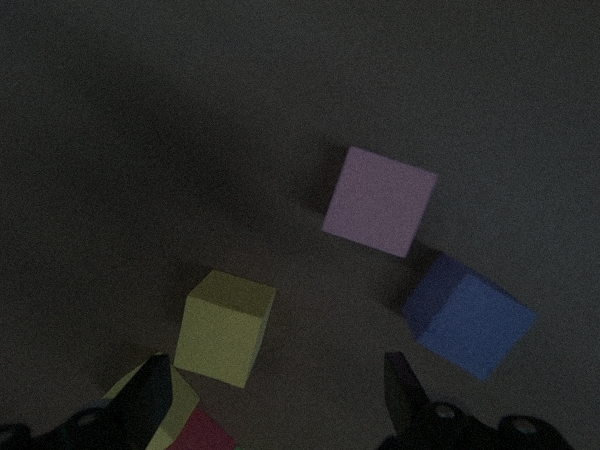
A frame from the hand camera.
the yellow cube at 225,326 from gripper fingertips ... 4.7 inches
